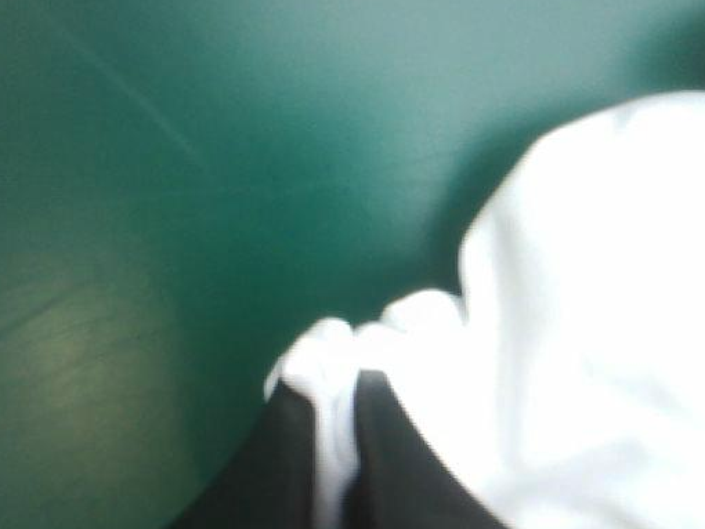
spatial distance the surface at (463, 499) to the surface at (158, 6) ... 133 millimeters
the surface at (239, 271) vs the surface at (463, 499) closest ... The surface at (463, 499)
greater camera distance (the surface at (419, 446), the surface at (278, 15)) ... The surface at (278, 15)
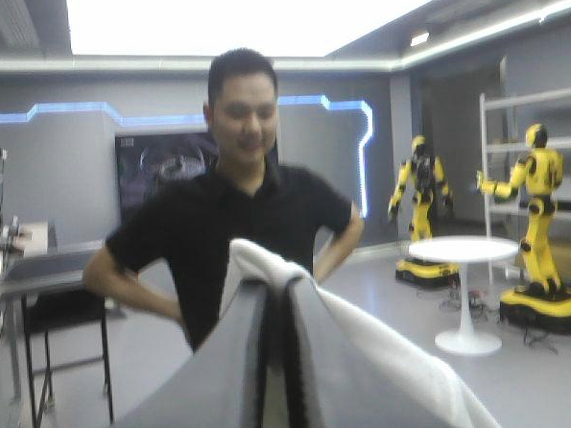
spatial distance the T-shirt at (385, 353) to the surface at (52, 171) ... 4690 millimeters
the surface at (82, 238) vs the T-shirt at (385, 353) closest ... The T-shirt at (385, 353)
greater camera distance (the surface at (375, 304), the surface at (549, 157)) ... The surface at (375, 304)
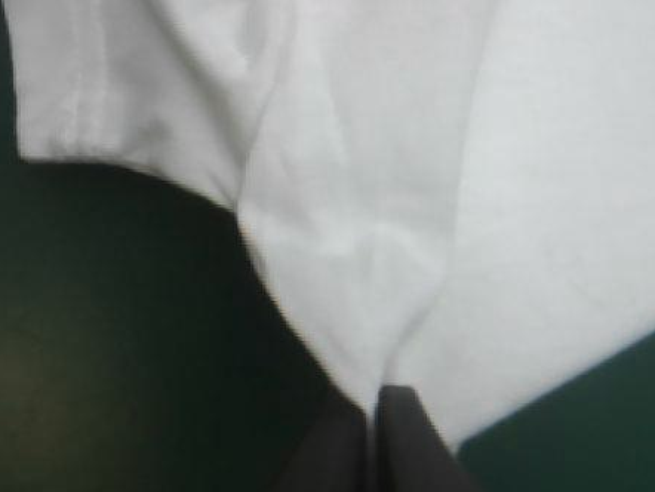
spatial distance the surface at (20, 489) to the T-shirt at (494, 148) ... 137 millimeters
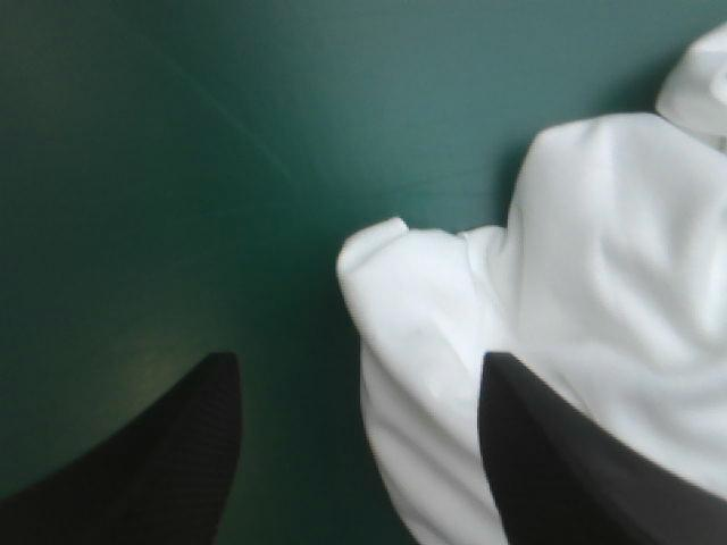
spatial distance the T-shirt at (613, 261) to the surface at (571, 371) ... 35 millimeters
